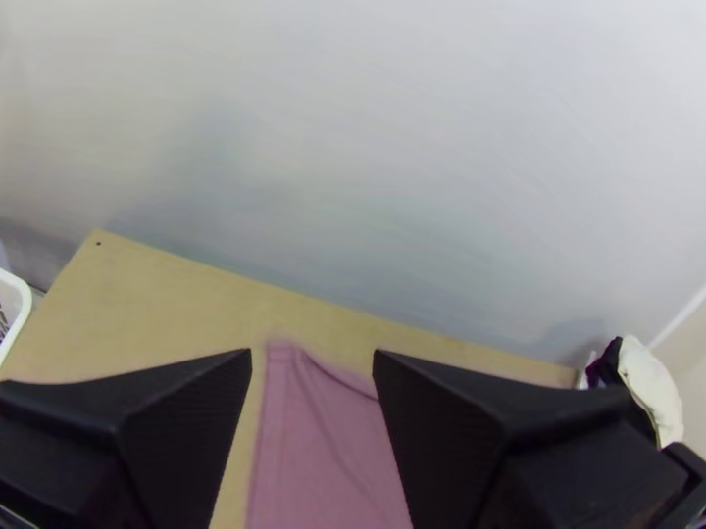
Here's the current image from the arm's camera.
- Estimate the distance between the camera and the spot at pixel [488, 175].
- 43.9 cm
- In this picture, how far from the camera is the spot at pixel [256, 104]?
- 36.4 cm
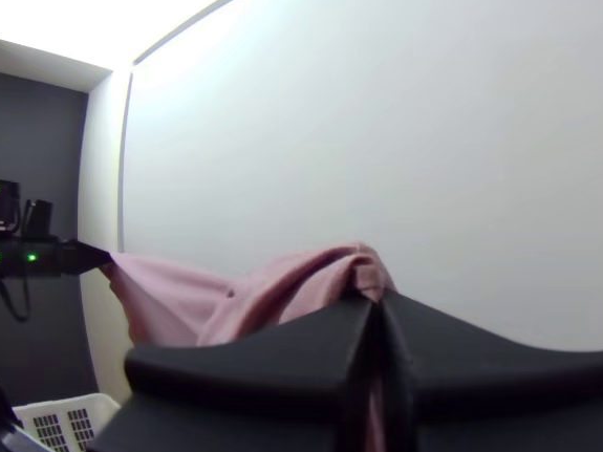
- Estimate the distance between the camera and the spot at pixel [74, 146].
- 150.1 cm
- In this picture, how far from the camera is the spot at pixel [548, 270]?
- 46.2 cm
